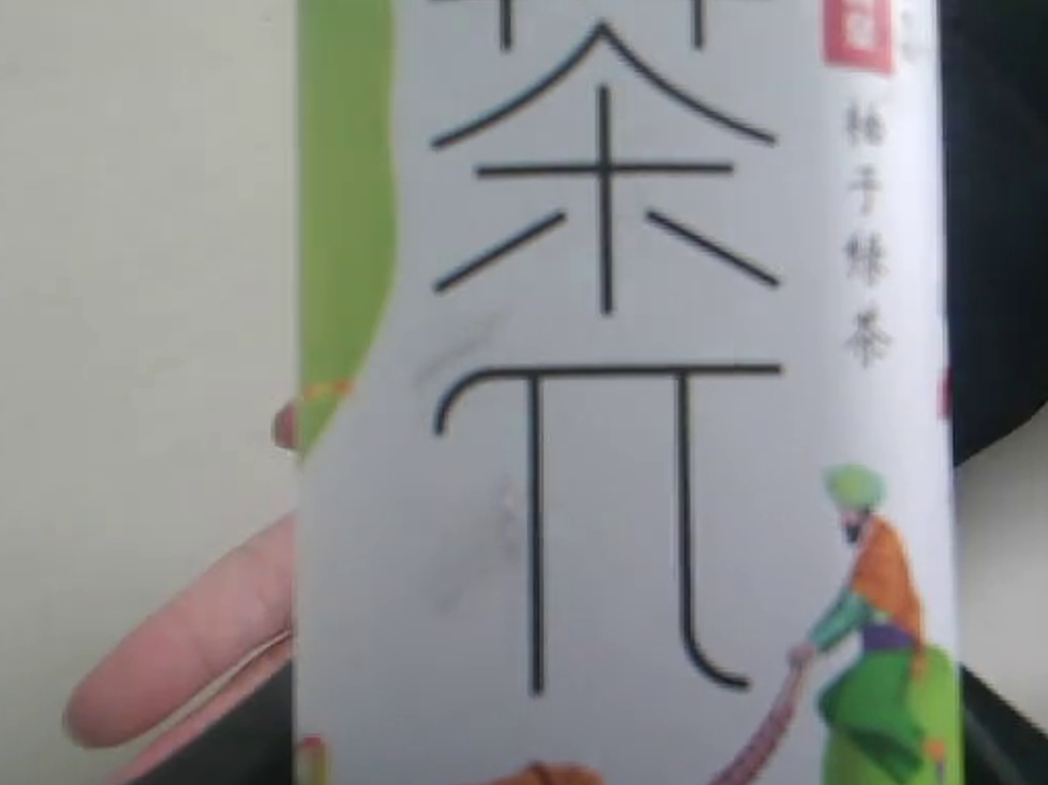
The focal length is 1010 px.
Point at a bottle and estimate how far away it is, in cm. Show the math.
Location: (627, 608)
Endpoints: (302, 479), (949, 479)
Apparent span = 949 − 302 = 647 px
Actual span ≈ 5.5 cm
Distance = focal length × actual span / apparent span = 1010 × 5.5 / 647 = 8.6 cm
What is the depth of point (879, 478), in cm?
8.2
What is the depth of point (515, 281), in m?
0.080
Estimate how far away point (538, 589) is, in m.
0.078
